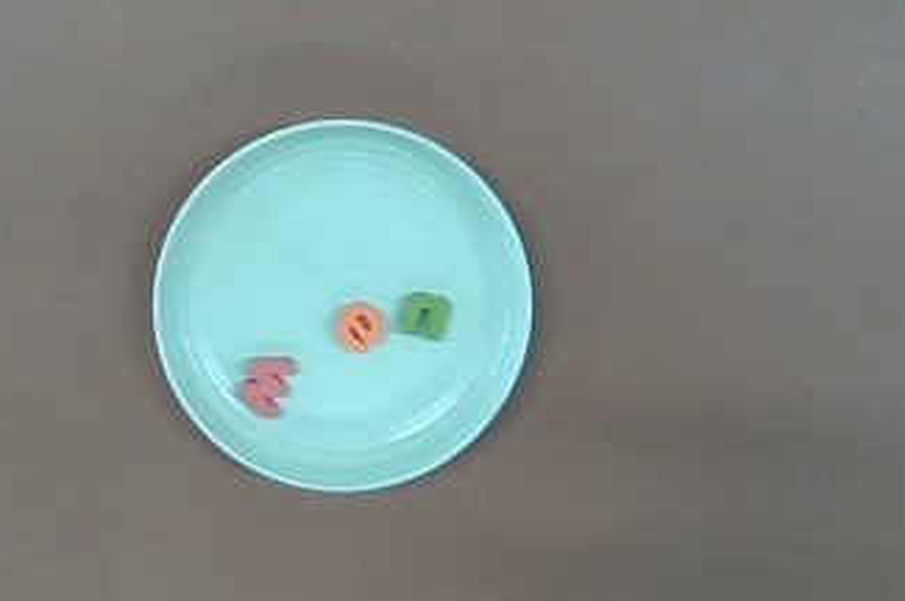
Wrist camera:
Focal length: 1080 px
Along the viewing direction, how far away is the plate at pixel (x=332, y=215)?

Roughly 57.1 centimeters.

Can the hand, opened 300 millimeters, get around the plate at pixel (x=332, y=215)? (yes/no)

Yes.

